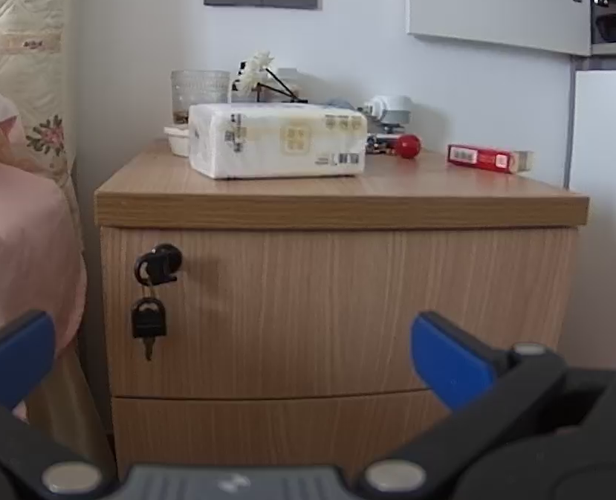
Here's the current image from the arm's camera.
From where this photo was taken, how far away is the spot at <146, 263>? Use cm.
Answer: 36.2 cm
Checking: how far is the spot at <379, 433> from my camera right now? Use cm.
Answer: 46.2 cm
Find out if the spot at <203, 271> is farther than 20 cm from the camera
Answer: Yes
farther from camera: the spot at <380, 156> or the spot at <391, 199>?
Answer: The spot at <380, 156>
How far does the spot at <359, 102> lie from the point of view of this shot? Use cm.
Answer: 82.1 cm
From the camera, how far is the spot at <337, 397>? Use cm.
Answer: 44.5 cm
